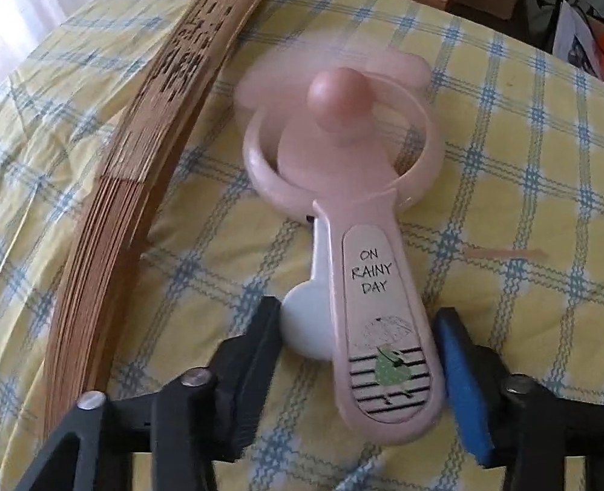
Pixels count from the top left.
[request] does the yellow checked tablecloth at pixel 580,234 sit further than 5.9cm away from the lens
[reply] yep
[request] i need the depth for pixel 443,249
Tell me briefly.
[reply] 13.3cm, roughly.
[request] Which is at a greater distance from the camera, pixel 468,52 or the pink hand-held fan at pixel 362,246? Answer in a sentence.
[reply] It would be pixel 468,52.
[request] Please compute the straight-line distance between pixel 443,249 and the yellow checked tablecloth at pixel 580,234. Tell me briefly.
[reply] About 6.6cm apart.
